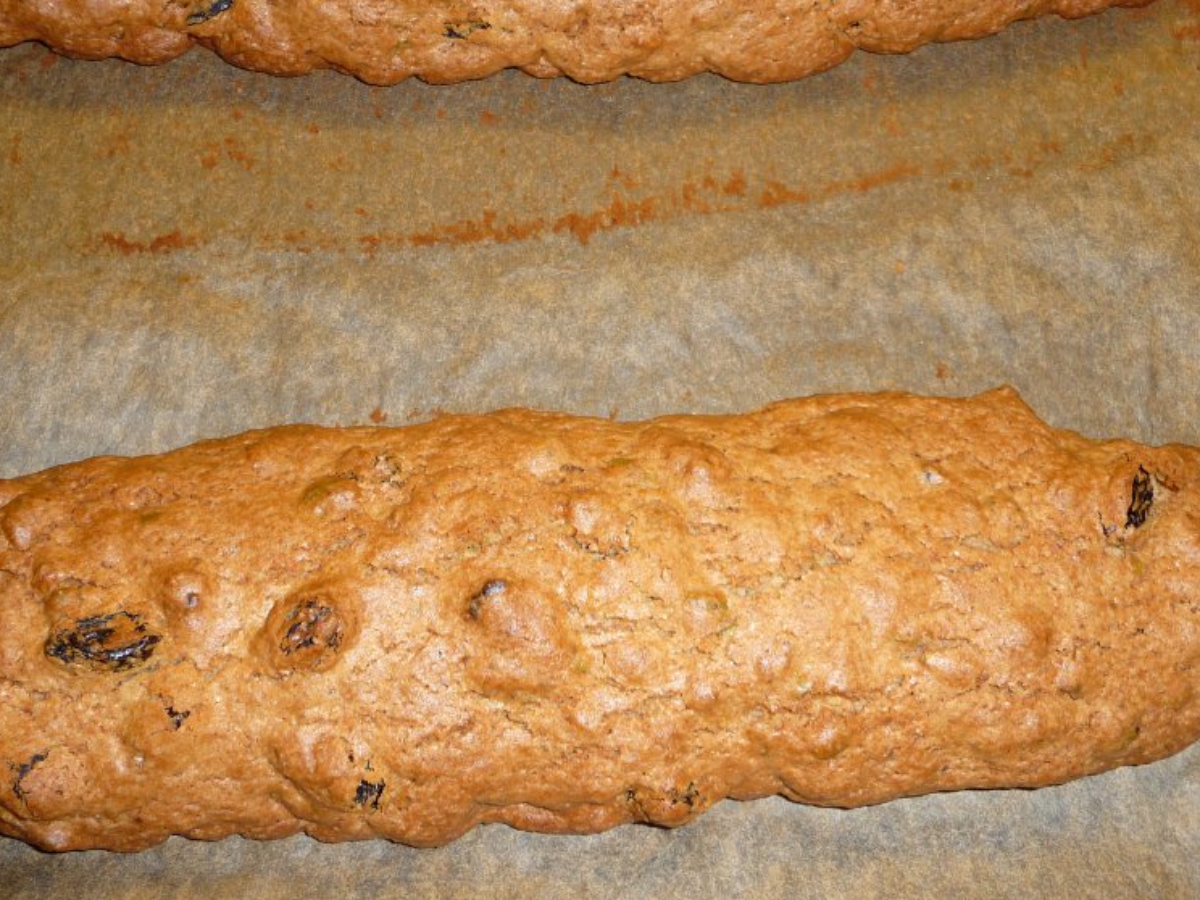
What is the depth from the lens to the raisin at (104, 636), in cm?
24.6
